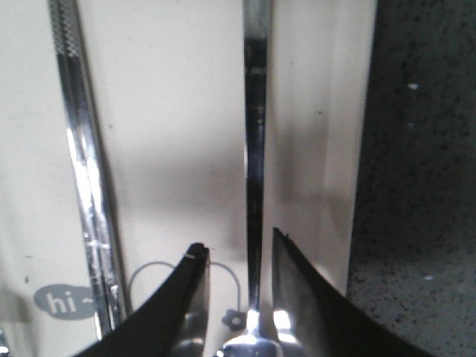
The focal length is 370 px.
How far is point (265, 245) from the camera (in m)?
0.145
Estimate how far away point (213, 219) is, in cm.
14.4
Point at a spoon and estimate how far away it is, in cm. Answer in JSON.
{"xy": [251, 343], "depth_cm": 15.6}
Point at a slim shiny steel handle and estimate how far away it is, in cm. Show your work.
Pixel: (83, 140)
Opposite edges: (73, 169), (103, 165)
Span in pixels = √((103 − 73)² + (169 − 165)²) = 30 px
True span ≈ 1.2 cm
Distance from the camera = focal length × true span ÷ span in pixels = 370 × 1.2 ÷ 30 = 14.8 cm
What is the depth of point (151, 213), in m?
0.145
